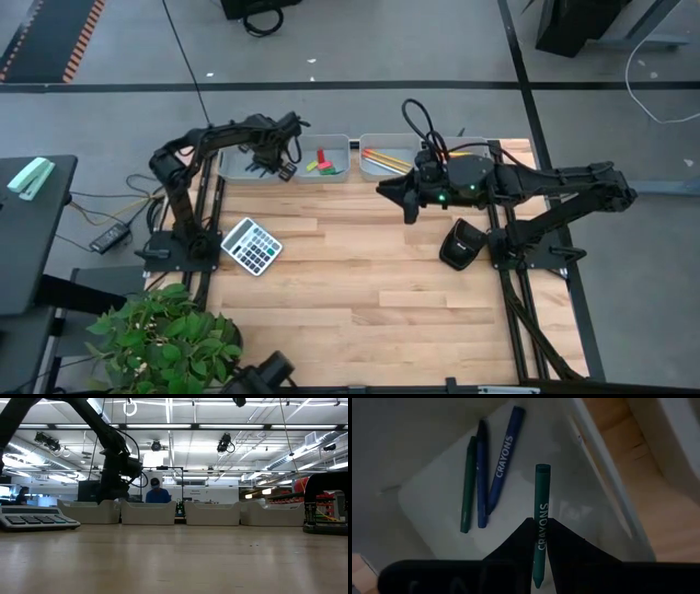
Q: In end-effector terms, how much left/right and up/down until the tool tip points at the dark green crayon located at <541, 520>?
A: That's 0.2 cm left and 1.1 cm up.
